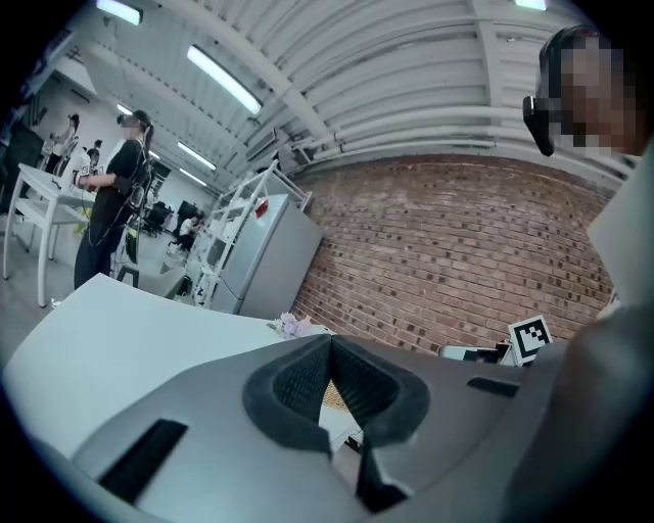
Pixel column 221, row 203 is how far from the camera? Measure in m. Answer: 3.49 m
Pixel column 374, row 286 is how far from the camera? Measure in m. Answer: 1.11 m
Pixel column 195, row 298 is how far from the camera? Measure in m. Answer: 1.52 m
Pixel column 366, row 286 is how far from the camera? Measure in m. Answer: 1.15 m
